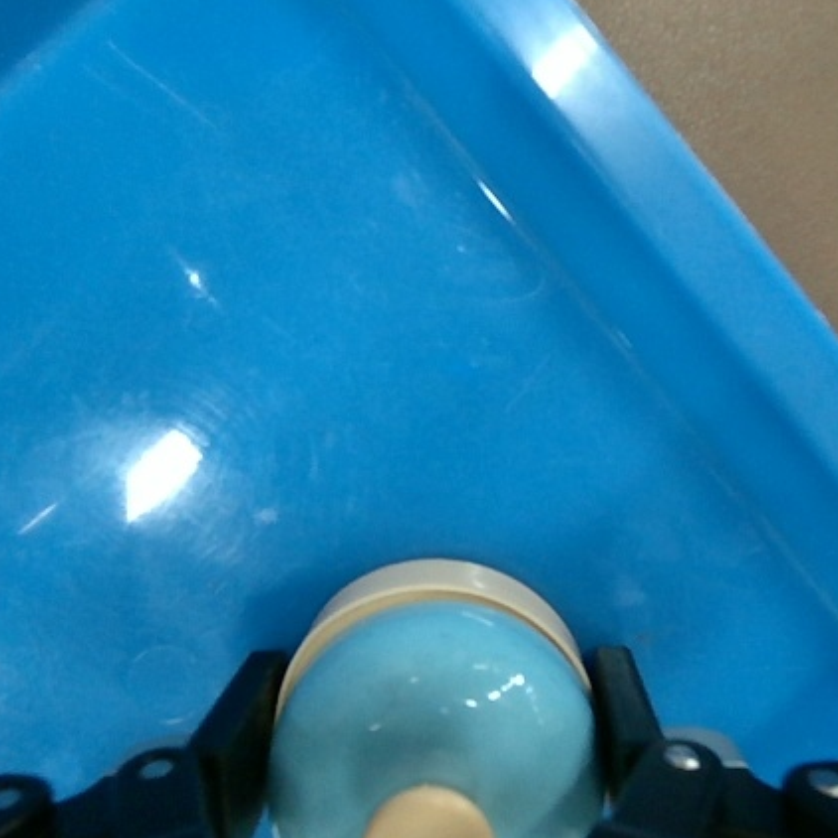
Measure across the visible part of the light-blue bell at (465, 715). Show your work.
Actual size ≈ 5.2 cm
Endpoints: (275, 715), (592, 715)
Size in pixels = 592 − 275 = 317 px
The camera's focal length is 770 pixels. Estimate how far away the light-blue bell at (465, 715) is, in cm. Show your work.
Depth = focal length × actual size ÷ size in pixels = 770 × 5.2 ÷ 317 = 12.6 cm
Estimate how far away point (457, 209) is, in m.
0.15
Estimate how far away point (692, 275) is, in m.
0.12
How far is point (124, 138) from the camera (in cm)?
14.7
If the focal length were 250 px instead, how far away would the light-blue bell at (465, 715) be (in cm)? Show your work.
Depth = focal length × actual size ÷ size in pixels = 250 × 5.2 ÷ 317 = 4.1 cm
